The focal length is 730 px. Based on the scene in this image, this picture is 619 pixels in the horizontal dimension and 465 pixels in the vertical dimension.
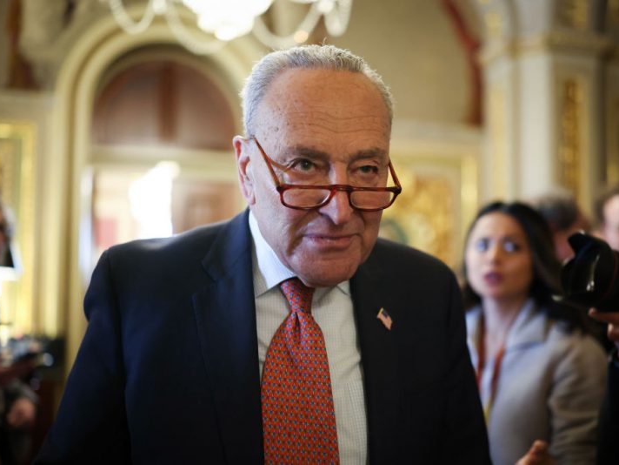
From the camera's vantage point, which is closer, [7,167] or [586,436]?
[586,436]

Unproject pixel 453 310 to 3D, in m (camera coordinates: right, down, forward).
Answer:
(0.32, 0.17, 1.60)

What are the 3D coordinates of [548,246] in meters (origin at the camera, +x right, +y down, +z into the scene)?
(0.80, 0.05, 2.43)

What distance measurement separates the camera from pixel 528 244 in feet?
8.00

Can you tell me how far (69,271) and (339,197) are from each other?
4.50 meters

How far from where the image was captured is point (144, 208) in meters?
6.07

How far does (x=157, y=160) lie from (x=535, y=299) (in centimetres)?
416

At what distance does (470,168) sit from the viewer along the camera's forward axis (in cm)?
644

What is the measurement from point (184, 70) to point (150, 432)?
16.8 ft

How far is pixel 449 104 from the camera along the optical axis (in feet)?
20.9

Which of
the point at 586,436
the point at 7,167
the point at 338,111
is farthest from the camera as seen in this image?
the point at 7,167

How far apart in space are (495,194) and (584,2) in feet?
5.75

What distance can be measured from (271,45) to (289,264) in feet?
15.7

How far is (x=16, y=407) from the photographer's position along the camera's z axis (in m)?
3.05

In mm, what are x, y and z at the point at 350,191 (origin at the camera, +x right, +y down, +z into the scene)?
(73, -73, 1278)

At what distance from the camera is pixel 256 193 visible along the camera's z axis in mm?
1365

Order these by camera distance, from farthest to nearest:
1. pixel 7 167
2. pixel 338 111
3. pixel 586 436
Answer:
pixel 7 167 > pixel 586 436 > pixel 338 111

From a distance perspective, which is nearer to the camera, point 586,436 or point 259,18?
point 586,436

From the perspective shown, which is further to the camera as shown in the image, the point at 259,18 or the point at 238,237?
the point at 259,18

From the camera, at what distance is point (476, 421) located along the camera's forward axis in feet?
4.98

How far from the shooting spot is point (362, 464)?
1.38 m

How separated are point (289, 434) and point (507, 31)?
5441mm

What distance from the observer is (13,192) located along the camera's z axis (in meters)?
5.30
